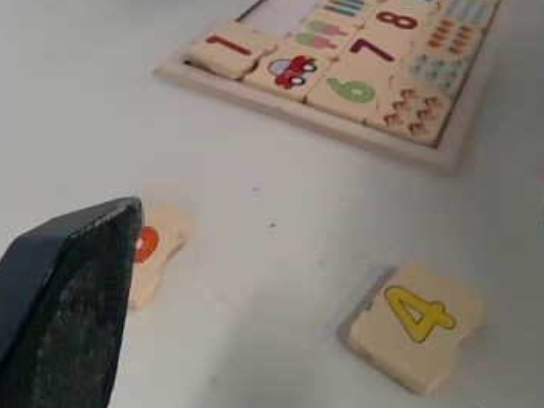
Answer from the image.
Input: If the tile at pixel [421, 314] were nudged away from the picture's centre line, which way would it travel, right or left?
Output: right
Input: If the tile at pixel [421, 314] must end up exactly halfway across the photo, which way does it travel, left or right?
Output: left
